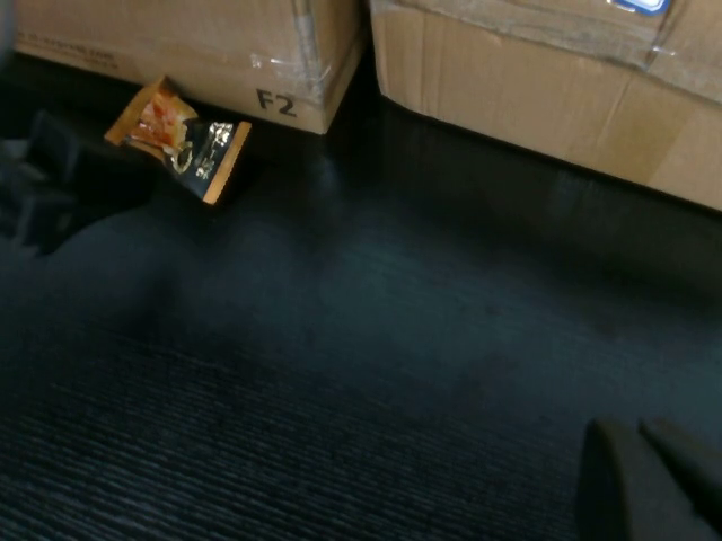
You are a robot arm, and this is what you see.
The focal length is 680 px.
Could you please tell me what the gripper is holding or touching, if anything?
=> Nothing that can be seen.
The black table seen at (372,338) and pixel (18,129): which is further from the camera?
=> pixel (18,129)
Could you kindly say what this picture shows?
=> It shows a small black and orange packet on a dark surface in front of two cardboard boxes, with dark gripper parts at the edges.
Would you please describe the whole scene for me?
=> A dark, mostly empty surface fills most of the view, with fine ridges visible toward the bottom. Two taped cardboard boxes stand along the top, and a small shiny packet in black and orange lies near the left one. Blurry dark gripper parts show at the left edge and in the lower right corner.
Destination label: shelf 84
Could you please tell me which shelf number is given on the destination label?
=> Shelf 84
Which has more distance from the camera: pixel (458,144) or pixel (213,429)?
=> pixel (458,144)
